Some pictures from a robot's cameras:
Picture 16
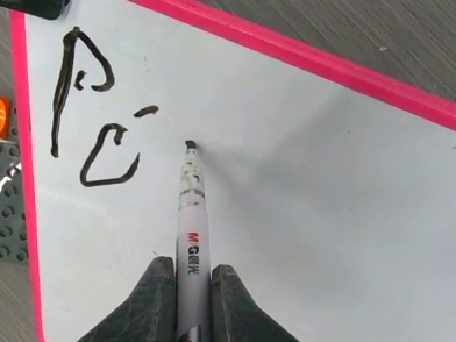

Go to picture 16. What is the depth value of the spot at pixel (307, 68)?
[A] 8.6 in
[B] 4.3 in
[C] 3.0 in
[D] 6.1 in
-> [D] 6.1 in
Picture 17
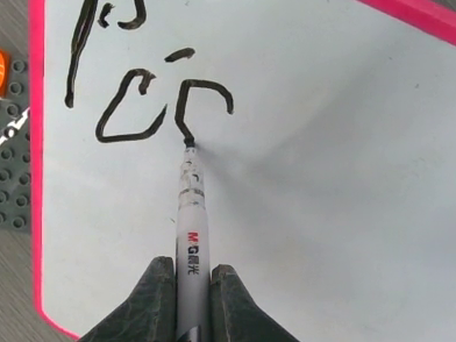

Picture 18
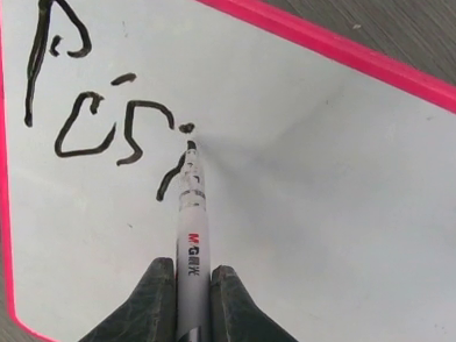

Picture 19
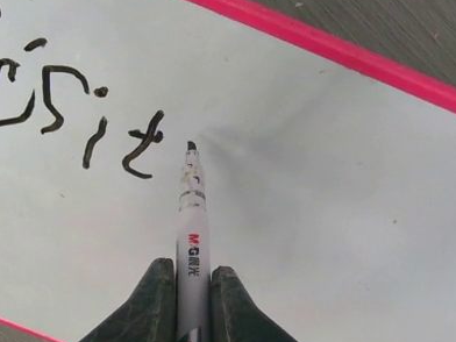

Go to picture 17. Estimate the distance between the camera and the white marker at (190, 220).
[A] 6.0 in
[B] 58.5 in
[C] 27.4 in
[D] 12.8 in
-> [A] 6.0 in
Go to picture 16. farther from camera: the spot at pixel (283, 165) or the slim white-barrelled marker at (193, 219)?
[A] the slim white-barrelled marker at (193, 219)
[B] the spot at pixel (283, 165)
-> [B] the spot at pixel (283, 165)
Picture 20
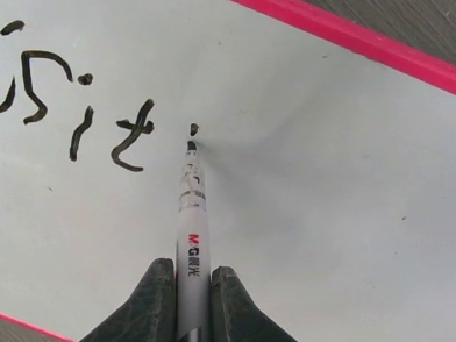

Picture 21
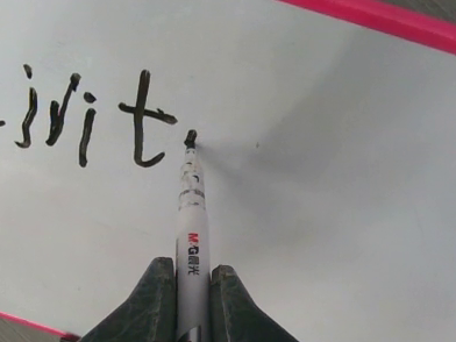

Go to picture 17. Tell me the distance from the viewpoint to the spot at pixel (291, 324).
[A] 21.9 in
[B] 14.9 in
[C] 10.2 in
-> [C] 10.2 in
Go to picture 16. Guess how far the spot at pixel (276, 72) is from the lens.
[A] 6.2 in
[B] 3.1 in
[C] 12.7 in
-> [A] 6.2 in
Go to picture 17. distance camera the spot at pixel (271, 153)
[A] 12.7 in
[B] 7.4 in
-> [B] 7.4 in
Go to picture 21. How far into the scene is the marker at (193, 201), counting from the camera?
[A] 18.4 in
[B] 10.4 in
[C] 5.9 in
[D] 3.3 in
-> [C] 5.9 in
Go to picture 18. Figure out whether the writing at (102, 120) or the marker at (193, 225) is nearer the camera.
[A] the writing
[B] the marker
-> [B] the marker
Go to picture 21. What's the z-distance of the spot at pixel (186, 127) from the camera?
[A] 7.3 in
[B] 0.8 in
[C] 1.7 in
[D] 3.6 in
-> [A] 7.3 in
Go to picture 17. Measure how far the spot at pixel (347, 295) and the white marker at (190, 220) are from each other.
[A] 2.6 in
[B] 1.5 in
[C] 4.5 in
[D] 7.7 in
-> [C] 4.5 in
